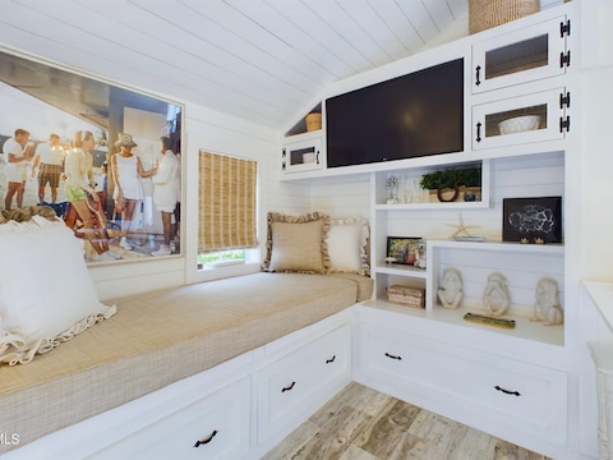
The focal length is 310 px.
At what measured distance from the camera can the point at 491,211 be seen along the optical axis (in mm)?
2268

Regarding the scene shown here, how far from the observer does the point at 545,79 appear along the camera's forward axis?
173 centimetres

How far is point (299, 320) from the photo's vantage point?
1722mm

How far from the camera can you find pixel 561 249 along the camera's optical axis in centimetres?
173

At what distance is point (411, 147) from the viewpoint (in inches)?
84.3

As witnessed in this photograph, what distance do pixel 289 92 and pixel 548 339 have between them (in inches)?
89.7

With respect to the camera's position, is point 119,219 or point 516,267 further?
point 516,267

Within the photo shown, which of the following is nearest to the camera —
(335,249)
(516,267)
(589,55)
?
(589,55)

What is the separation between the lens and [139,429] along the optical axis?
1039mm

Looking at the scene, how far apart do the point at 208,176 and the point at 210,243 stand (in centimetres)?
50

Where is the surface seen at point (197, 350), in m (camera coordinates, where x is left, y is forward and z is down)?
(0.44, 1.19, 0.48)

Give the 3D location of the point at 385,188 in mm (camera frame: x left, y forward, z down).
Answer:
(-617, 2566, -335)

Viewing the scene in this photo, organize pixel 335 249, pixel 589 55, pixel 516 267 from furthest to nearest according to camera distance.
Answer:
1. pixel 335 249
2. pixel 516 267
3. pixel 589 55

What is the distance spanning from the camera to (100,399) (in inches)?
36.1

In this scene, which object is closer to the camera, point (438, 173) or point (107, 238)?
point (107, 238)

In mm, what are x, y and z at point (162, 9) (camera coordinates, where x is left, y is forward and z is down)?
(720, 1484, -1094)

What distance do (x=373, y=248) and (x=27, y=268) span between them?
207 centimetres

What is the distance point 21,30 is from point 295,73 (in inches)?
61.6

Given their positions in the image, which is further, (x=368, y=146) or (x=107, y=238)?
(x=368, y=146)

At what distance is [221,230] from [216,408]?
1357 millimetres

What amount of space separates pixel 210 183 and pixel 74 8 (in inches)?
47.6

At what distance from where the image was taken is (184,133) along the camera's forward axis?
2095mm

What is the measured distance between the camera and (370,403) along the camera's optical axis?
80.5 inches
